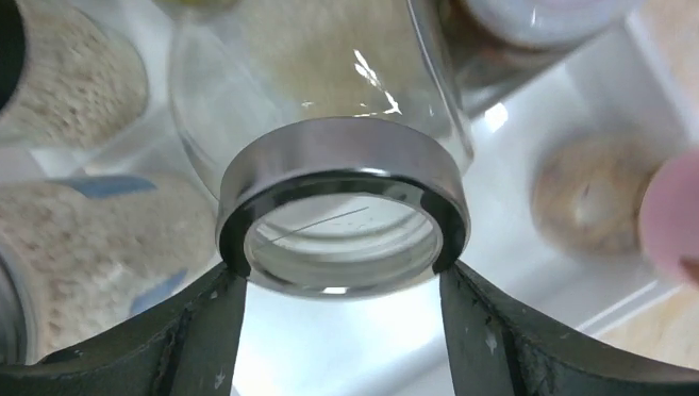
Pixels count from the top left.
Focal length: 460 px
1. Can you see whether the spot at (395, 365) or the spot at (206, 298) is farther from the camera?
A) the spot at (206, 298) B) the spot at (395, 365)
B
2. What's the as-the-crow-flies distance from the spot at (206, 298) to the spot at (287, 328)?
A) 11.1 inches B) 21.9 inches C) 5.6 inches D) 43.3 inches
C
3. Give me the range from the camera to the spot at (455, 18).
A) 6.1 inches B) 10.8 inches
A
